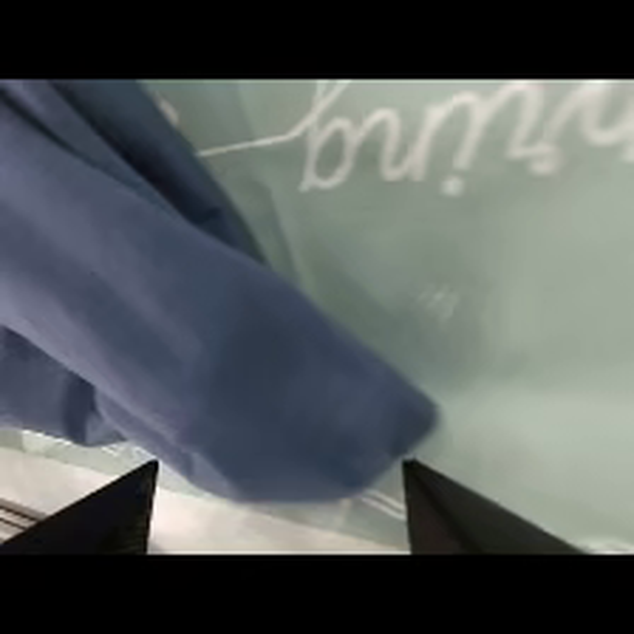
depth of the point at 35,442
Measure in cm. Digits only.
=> 37.2
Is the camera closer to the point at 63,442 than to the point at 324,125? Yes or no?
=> No.
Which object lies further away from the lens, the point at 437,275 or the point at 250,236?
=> point at 250,236
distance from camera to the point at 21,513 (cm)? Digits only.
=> 44.8
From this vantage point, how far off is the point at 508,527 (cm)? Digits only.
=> 14.4
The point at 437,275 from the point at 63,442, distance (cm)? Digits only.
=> 24.8
